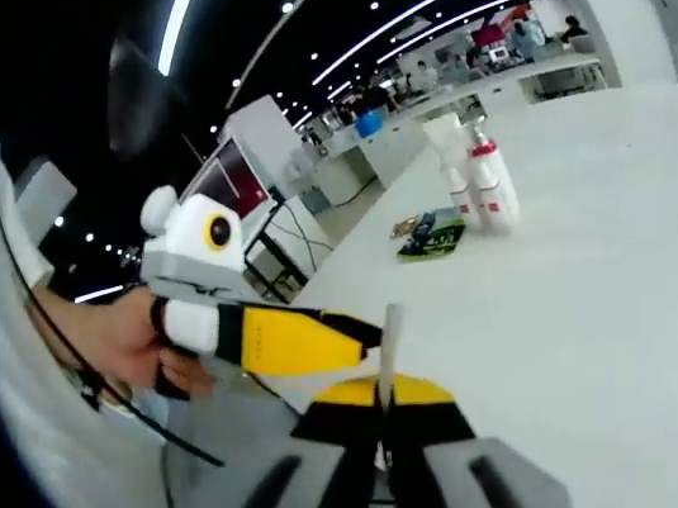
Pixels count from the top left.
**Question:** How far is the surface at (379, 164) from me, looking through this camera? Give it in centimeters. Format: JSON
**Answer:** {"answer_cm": 303}

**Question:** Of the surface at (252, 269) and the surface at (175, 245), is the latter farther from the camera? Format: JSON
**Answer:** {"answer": false}

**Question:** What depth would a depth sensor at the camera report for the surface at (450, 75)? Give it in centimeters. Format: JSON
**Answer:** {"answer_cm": 398}

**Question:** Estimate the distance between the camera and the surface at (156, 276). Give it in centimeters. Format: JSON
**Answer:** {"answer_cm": 14}

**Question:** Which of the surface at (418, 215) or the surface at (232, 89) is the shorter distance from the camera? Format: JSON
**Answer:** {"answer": "surface at (418, 215)"}

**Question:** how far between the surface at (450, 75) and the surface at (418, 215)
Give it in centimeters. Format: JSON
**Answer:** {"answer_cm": 521}

